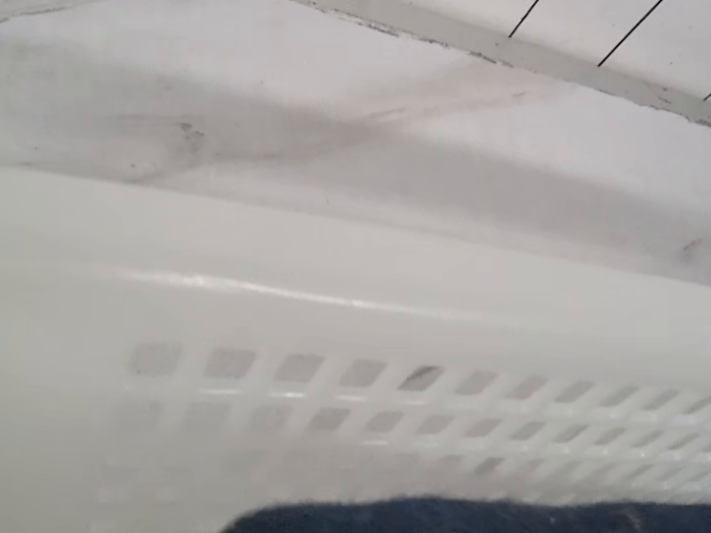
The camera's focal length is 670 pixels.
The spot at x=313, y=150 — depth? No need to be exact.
From where the picture was taken, the spot at x=313, y=150 is about 24 cm away.
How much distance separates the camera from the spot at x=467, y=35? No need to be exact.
The camera's distance to the spot at x=467, y=35 comes out to 32 cm.
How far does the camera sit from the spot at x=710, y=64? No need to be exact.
Measured from the camera, the spot at x=710, y=64 is 37 cm away.
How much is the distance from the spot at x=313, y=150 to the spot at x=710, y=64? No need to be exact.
The distance from the spot at x=313, y=150 to the spot at x=710, y=64 is 24 cm.
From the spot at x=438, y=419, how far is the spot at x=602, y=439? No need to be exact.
The distance of the spot at x=438, y=419 from the spot at x=602, y=439 is about 4 cm.
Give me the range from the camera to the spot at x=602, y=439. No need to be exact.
The camera sees the spot at x=602, y=439 at a depth of 14 cm.
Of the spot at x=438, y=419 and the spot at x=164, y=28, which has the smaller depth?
Out of the spot at x=438, y=419 and the spot at x=164, y=28, closest to the camera is the spot at x=438, y=419.
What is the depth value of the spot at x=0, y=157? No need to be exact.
Seen from the camera, the spot at x=0, y=157 lies at a depth of 18 cm.
